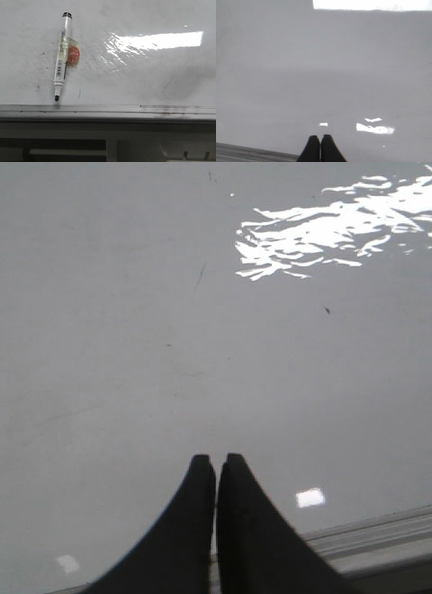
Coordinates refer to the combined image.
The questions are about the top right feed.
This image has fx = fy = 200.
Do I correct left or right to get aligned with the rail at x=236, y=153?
Left, no doubt.
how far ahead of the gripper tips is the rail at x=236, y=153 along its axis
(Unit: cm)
3.2 cm from the fingertips.
